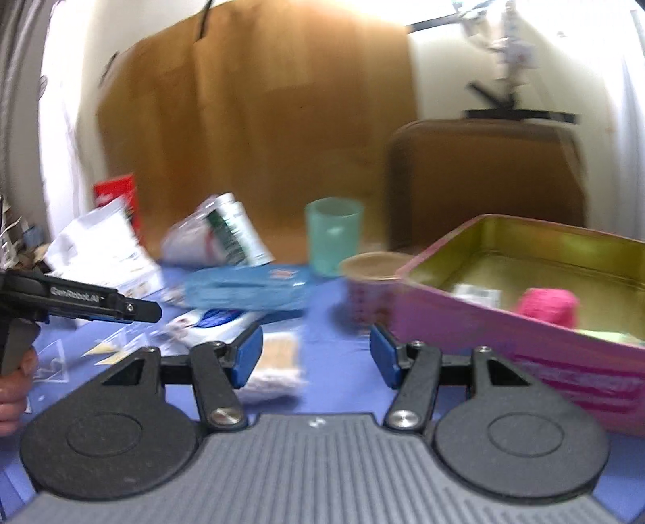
depth at the spot at (303, 17)	416 mm
lens-to-spot at (437, 357) distance	84 mm
camera depth of the spot at (261, 188)	551 mm
the spot at (278, 9) camera depth	420 mm
